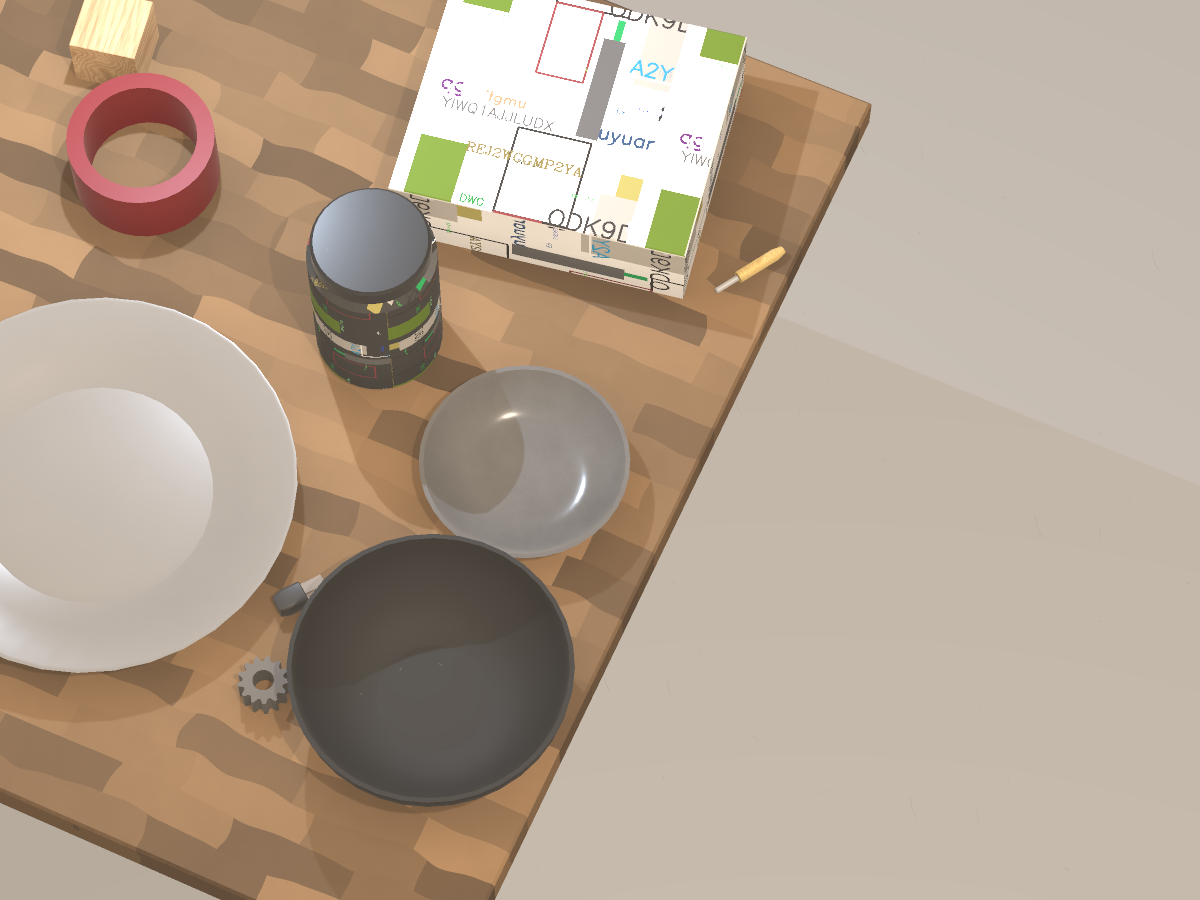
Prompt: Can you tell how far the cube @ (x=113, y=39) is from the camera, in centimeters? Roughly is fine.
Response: About 275 cm

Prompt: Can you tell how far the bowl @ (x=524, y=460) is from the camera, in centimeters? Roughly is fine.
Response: About 266 cm

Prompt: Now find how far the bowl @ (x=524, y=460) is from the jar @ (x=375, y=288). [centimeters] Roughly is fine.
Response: About 17 cm

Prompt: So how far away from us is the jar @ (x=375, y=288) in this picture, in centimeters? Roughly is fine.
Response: About 257 cm

